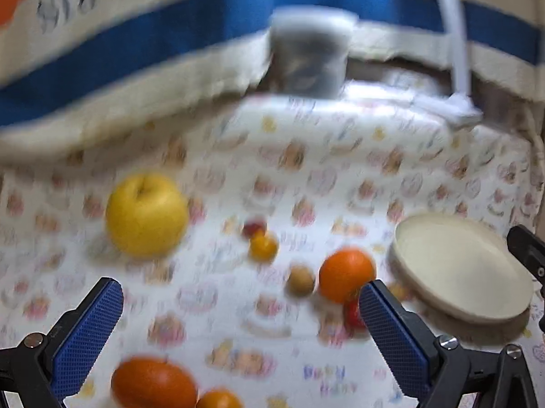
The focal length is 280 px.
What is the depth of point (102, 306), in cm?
8.9
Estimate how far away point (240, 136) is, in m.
0.30
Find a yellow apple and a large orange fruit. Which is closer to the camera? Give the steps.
Yellow apple: at (147, 215), depth ≈ 24.5 cm
Large orange fruit: at (153, 390), depth ≈ 11.5 cm
Compare the depths: 11.5 < 24.5
Closer to the camera: large orange fruit
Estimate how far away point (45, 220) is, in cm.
31.7
